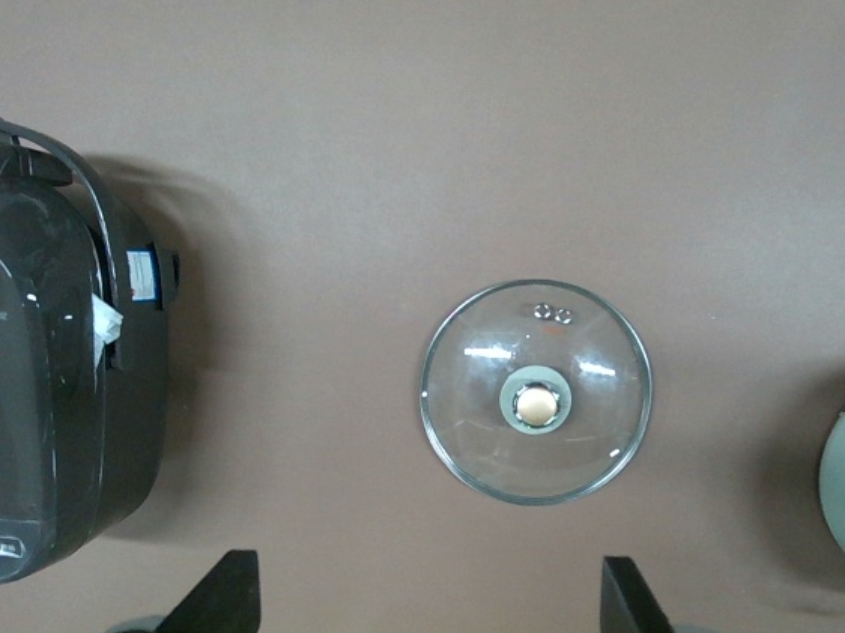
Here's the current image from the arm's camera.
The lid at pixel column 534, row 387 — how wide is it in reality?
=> 9.4 inches
